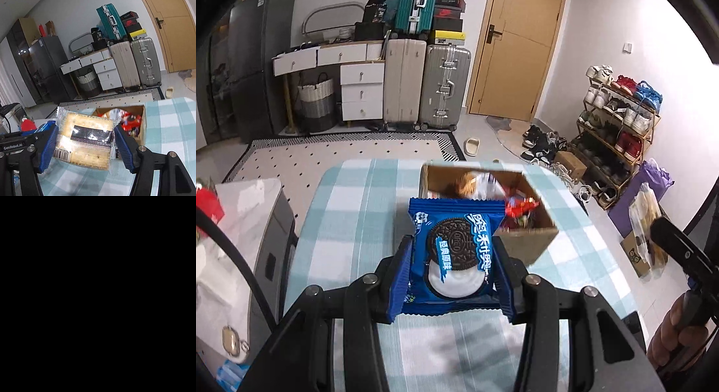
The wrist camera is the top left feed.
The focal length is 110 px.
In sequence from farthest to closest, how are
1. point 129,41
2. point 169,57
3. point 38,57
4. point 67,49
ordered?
point 67,49 > point 38,57 > point 169,57 > point 129,41

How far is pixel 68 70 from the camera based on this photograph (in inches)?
75.39

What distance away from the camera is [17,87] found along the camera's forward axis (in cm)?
266.4

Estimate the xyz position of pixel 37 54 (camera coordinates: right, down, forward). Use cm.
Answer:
(-122.2, -91.8, 191.6)

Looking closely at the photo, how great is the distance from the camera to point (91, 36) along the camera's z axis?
190.8 cm

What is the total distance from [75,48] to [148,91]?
1.658m

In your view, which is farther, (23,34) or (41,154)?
(23,34)

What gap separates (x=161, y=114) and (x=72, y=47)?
2.233 m

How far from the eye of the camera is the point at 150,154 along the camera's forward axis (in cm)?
6.7

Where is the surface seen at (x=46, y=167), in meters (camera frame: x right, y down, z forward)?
(-0.037, 0.052, 0.064)

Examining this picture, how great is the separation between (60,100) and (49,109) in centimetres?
34.5

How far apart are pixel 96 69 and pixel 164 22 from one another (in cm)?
165.9

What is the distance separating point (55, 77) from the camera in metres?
2.068

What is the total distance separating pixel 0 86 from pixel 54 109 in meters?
2.013

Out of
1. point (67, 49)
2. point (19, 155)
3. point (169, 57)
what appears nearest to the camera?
point (19, 155)

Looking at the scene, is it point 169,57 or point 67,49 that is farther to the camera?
point 67,49

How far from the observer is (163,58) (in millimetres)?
1772

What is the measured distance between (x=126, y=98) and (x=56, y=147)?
1.572 metres

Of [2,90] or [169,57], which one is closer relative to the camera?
[169,57]

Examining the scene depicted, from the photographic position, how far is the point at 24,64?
7.305ft

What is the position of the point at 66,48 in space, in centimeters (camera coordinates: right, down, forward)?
(-67.6, -110.7, 221.1)

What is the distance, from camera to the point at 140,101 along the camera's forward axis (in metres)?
1.377

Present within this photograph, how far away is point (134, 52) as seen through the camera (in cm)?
145.8
